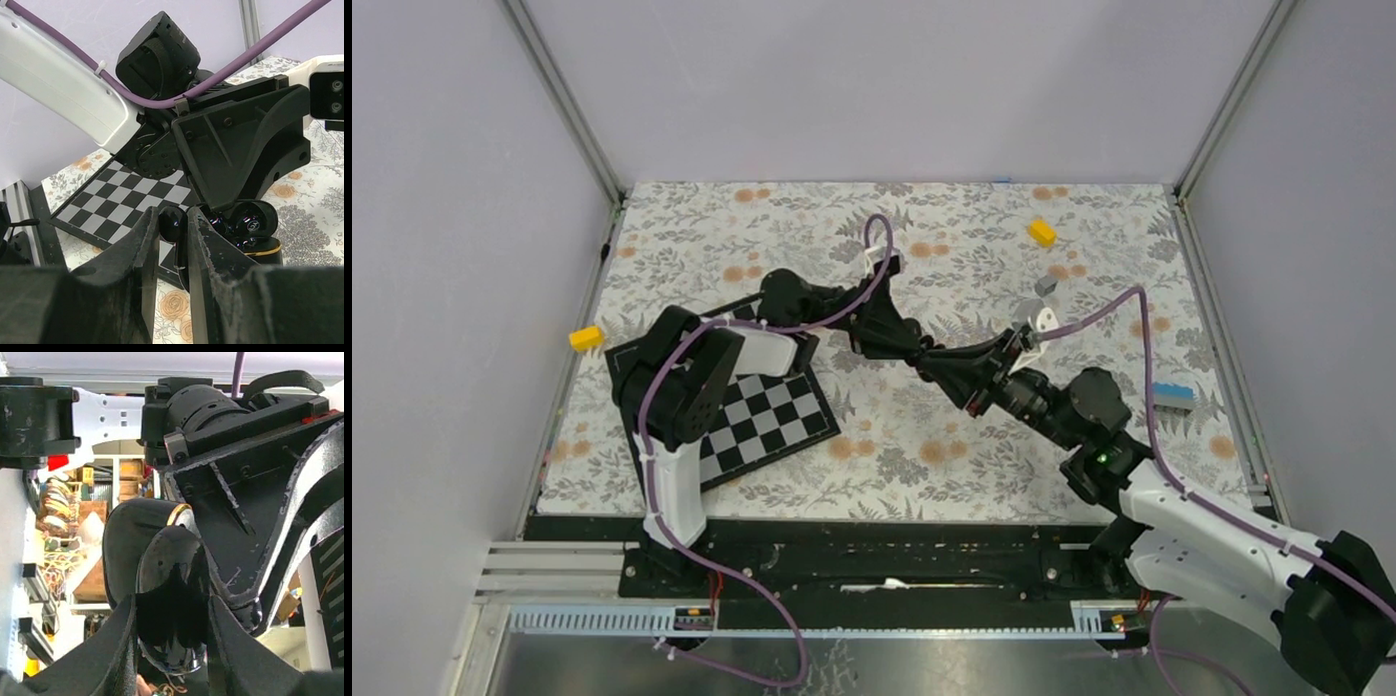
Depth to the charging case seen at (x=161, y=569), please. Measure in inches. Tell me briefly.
Around 5.1 in.
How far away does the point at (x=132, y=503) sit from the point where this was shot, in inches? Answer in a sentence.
It's about 6.2 in away.
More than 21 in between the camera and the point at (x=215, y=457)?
No
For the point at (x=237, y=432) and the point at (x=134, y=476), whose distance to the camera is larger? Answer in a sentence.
The point at (x=134, y=476) is the farther one.
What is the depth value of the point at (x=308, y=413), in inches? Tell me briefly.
9.5 in.
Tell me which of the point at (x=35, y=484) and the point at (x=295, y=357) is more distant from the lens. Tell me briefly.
Looks like the point at (x=35, y=484).
